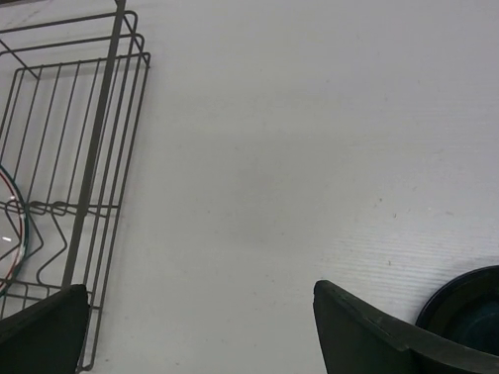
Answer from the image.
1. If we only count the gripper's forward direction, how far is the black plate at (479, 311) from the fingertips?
71 millimeters.
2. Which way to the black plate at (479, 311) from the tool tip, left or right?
Right.
